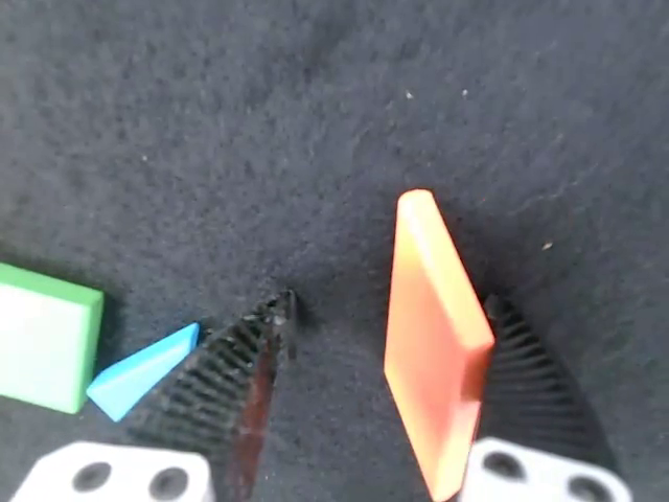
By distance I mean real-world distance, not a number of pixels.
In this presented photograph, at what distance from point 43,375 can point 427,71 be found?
11.9 cm

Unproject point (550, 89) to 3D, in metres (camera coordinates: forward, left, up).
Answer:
(0.097, -0.045, 0.031)

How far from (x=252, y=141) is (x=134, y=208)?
0.033 meters

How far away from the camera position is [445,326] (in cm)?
9.4

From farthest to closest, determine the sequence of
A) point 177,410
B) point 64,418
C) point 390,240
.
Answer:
point 64,418 → point 390,240 → point 177,410

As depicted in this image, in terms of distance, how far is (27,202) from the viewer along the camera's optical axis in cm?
11.2

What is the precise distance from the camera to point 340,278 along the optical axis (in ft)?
0.388

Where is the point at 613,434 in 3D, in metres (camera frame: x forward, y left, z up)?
(0.138, -0.083, -0.055)

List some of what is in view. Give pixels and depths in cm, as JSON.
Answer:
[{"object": "small blue triangle", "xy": [142, 371], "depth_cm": 12.2}, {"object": "green square", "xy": [42, 335], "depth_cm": 11.7}]

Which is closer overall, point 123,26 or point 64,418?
point 123,26

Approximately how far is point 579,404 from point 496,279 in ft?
0.125

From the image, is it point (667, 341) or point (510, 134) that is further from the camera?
point (667, 341)

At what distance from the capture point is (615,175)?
0.105 meters

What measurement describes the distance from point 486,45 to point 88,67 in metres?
0.081

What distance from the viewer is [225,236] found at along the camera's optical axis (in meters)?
0.114

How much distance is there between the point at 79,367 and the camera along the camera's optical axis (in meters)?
0.122

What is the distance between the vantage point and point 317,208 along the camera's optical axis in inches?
4.34

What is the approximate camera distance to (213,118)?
102mm
